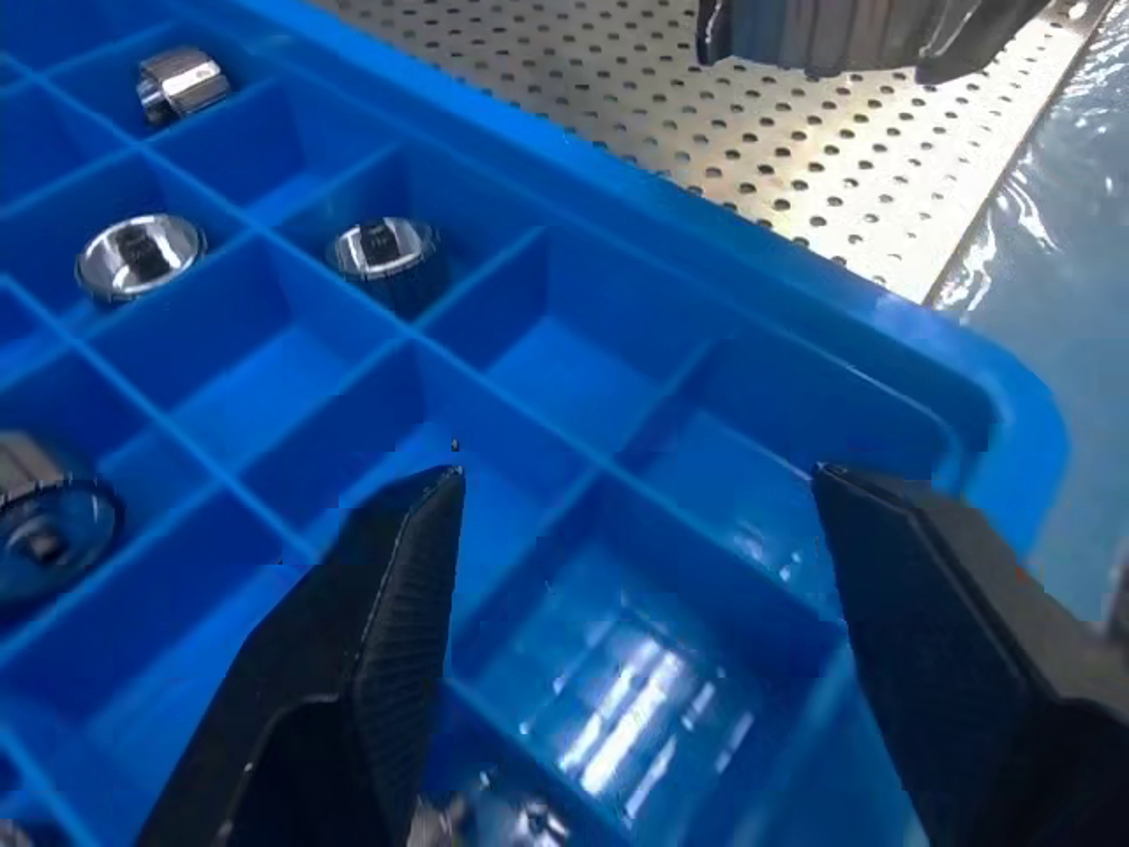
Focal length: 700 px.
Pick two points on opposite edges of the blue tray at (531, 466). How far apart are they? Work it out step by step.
Physical span ≈ 15.9 cm
Edges: (531, 792), (533, 118)
Span in the image = √((533 − 531)² + (792 − 118)²) = 674 px
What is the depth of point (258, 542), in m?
0.155
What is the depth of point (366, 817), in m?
0.066
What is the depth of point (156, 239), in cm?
19.5
